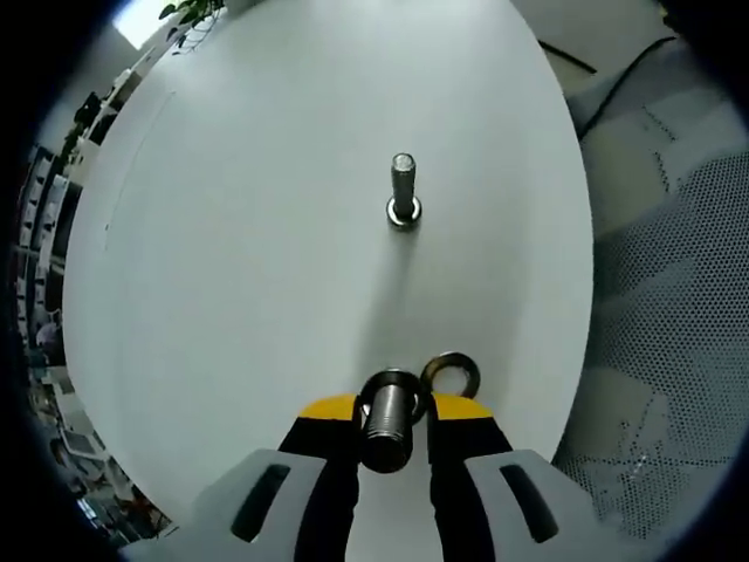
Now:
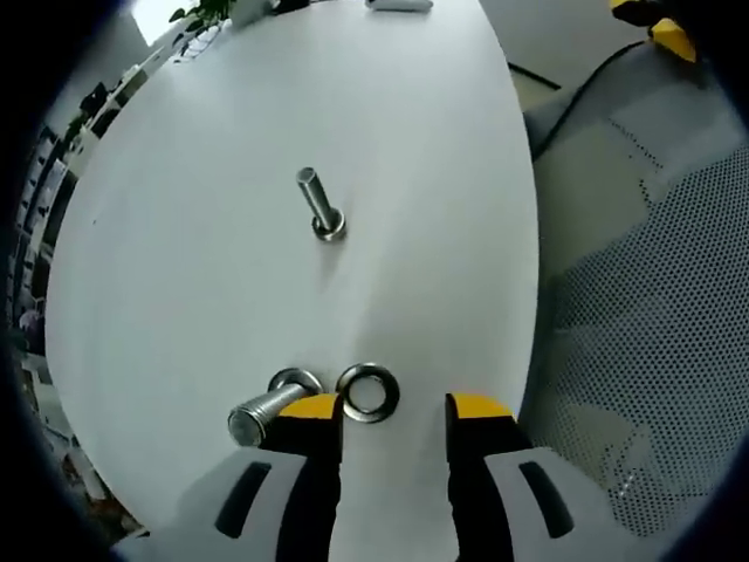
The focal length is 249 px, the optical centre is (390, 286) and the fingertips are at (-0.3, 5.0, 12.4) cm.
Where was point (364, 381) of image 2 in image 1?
[447, 369]
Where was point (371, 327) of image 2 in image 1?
[449, 317]
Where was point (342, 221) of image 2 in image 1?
[417, 207]
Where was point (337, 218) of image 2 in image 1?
[413, 205]
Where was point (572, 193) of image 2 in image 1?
[617, 177]
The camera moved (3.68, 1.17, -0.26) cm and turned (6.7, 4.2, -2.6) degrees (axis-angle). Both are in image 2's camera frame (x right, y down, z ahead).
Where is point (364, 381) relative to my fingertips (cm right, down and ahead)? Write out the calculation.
In image 1: (447, 369)
Lens distortion: small
Corrected for the turn = (447, 369) rotated by (-6.7, -4.2, 2.6) degrees = (426, 404)
Parallax in x = 426 − 364 = 62 px
Pixels from centre = 426 − 390 = 36 px
Depth = (focal length × move right − pixels from centre × move ahead) ÷ parallax = (249 × 3.68 − 36 × (-0.26)) ÷ 62 = (916.32 − (-9.36)) ÷ 62 = 925.68 ÷ 62 = 14.9 cm
Right of the camera ≈ -1.6 cm
Down from the camera ≈ 6.0 cm
From the fingertips = (right, down, depth) − fingertips = (-1.6, 6.0, 14.9) − (-0.3, 5.0, 12.4) = (-1.3, 1.0, 2.5) cm
Between the fingers? no
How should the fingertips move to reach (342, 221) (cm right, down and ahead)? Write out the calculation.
In image 1: (417, 207)
Lens distortion: small
Corrected for the turn = (417, 207) rotated by (-6.7, -4.2, 2.6) degrees = (401, 239)
Parallax in x = 401 − 342 = 59 px
Pixels from centre = 401 − 390 = 11 px
Depth = (focal length × move right − pixels from centre × move ahead) ÷ parallax = (249 × 3.68 − 11 × (-0.26)) ÷ 59 = (916.32 − (-2.86)) ÷ 59 = 919.18 ÷ 59 = 15.6 cm
Right of the camera ≈ -3.1 cm
Down from the camera ≈ -4.2 cm
From the fingertips = (right, down, depth) − fingertips = (-3.1, -4.2, 15.6) − (-0.3, 5.0, 12.4) = (-2.8, -9.2, 3.2) cm
Between the fingers? no
